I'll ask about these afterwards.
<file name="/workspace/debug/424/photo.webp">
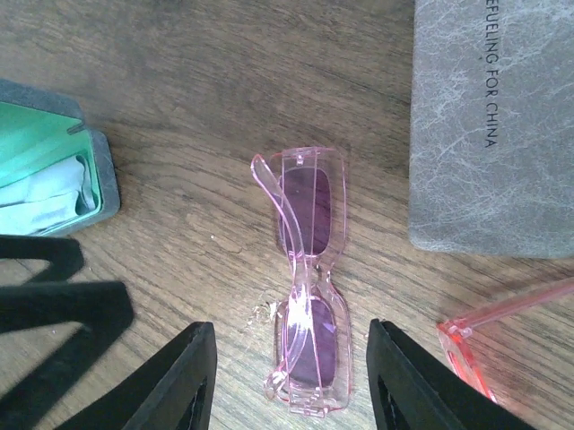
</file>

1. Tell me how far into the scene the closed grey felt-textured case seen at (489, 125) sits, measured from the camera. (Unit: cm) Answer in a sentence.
The closed grey felt-textured case seen at (489, 125) sits about 14.5 centimetres away.
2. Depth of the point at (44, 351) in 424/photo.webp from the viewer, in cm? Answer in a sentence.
That's 28.0 centimetres.
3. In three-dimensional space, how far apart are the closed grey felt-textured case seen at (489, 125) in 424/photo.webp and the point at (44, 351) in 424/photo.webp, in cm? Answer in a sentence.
I'd say 34.4 centimetres.
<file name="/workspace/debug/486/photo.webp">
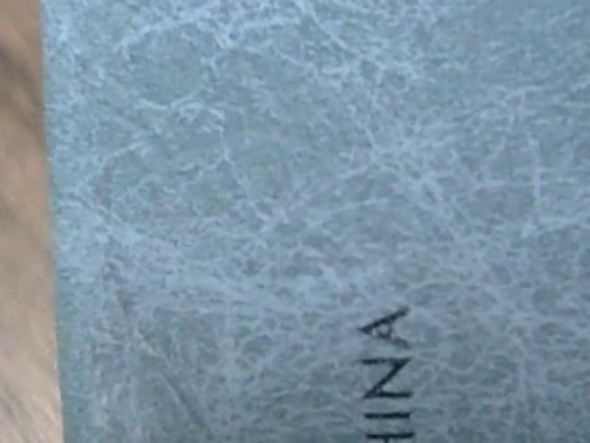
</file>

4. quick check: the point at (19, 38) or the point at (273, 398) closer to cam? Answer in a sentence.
The point at (273, 398) is the nearer one.
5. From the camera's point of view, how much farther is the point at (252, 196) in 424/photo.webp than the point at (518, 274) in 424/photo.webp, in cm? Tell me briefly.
Just about 5.1 centimetres.
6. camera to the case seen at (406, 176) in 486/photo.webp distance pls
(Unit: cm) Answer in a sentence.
The case seen at (406, 176) in 486/photo.webp sits about 6.9 centimetres away.
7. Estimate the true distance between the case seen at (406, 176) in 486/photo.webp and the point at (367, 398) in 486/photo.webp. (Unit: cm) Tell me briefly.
Roughly 1.9 centimetres in a straight line.
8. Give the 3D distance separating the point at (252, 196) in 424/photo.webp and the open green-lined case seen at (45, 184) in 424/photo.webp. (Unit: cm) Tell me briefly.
Roughly 17.8 centimetres in a straight line.
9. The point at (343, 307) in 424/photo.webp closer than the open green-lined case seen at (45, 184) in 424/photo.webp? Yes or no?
yes
